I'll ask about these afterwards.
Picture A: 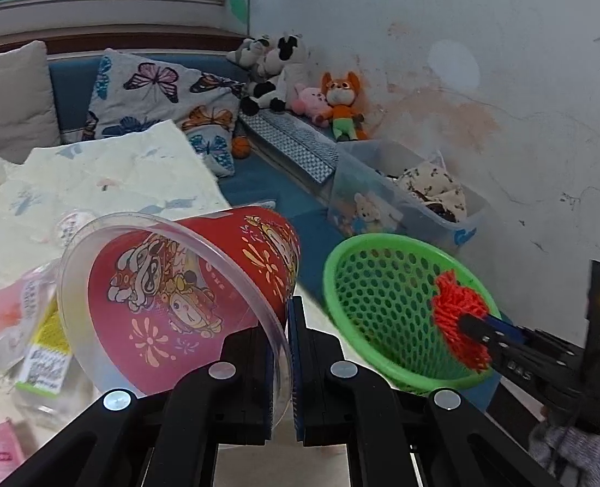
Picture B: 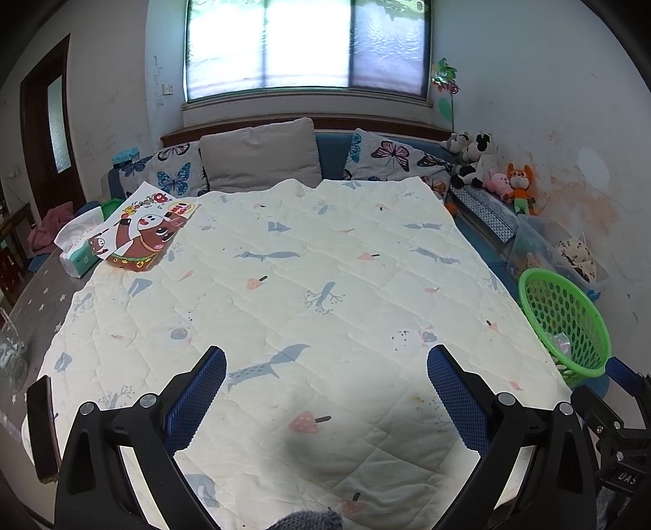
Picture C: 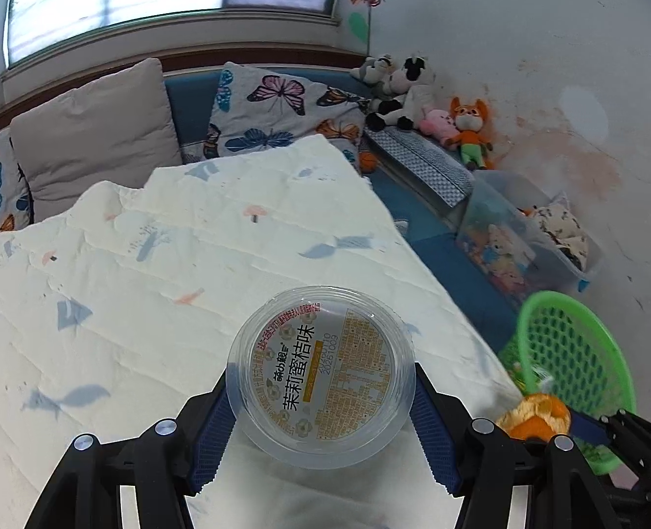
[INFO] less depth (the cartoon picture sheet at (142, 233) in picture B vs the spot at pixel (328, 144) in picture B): the cartoon picture sheet at (142, 233) in picture B
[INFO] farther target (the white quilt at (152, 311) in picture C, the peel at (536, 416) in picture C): the white quilt
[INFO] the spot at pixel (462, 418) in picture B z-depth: 7 cm
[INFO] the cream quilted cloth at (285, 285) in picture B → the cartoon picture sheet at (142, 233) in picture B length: 35 cm
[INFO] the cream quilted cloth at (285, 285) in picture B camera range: 34 cm
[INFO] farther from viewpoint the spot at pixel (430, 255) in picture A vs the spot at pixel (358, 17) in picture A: the spot at pixel (358, 17) in picture A
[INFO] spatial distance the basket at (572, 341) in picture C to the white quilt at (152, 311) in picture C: 58 cm
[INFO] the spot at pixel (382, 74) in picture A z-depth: 108 cm
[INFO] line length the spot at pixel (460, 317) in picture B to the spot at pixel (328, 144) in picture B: 117 cm
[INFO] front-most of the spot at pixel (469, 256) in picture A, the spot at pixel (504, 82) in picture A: the spot at pixel (504, 82) in picture A
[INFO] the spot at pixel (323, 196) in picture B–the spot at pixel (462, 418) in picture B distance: 57 cm
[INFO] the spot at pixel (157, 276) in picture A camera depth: 14 cm
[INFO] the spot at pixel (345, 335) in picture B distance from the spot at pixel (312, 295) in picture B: 7 cm
